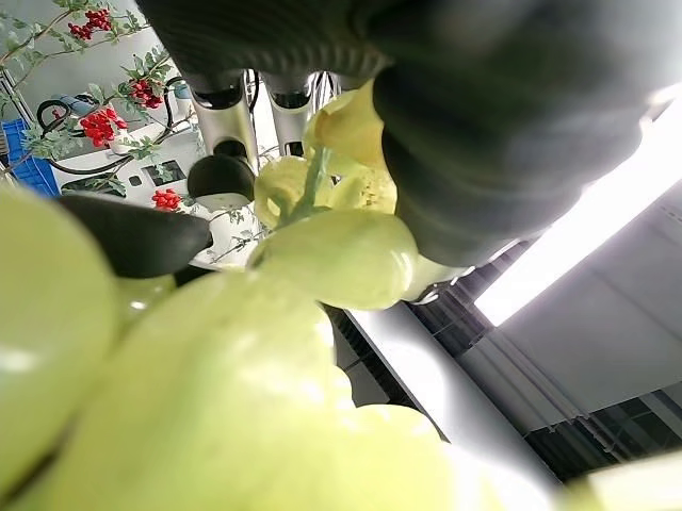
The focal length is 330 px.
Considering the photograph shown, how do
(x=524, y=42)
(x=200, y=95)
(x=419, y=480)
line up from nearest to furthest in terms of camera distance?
(x=524, y=42)
(x=419, y=480)
(x=200, y=95)

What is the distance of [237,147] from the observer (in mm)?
131

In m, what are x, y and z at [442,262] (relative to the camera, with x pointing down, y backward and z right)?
(-0.003, -0.089, 0.025)

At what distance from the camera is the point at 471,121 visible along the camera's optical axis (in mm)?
55

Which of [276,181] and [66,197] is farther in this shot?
[276,181]

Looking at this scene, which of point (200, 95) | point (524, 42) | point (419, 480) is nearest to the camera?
point (524, 42)

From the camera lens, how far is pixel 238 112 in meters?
0.117

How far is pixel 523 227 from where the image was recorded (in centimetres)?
7.3

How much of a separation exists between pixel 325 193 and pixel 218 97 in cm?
4.5

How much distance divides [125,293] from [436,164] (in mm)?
65

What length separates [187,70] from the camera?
88 millimetres

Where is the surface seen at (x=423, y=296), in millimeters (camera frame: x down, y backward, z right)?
(7, -102, 23)

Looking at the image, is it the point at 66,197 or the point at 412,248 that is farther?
the point at 412,248

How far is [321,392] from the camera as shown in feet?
0.235

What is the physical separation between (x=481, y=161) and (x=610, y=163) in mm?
25

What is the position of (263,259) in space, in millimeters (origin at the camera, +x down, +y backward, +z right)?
(-4, -88, -22)

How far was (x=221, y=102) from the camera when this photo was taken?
4.31 inches

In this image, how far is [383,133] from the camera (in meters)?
0.076

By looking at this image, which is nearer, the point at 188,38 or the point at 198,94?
the point at 188,38

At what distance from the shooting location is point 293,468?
0.063 metres

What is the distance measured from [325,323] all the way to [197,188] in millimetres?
93

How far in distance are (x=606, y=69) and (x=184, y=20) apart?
0.079 meters
